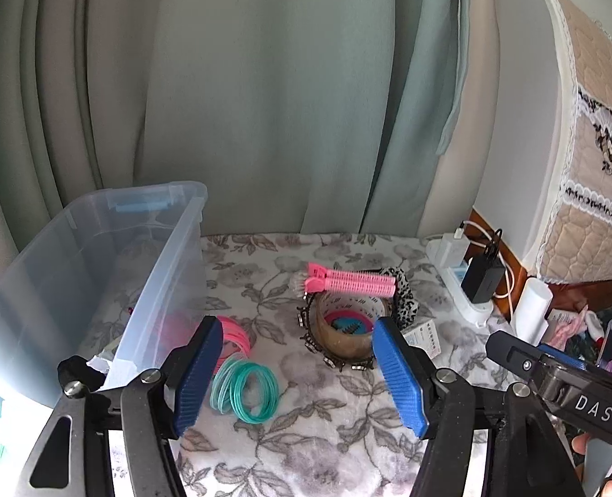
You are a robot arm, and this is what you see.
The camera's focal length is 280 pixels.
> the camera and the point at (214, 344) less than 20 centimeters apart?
Yes.
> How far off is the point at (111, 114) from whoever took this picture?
~31.5 centimeters.
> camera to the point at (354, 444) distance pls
~22.2 centimeters.
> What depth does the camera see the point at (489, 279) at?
~32.3 centimeters.
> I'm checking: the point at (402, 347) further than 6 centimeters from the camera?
Yes.
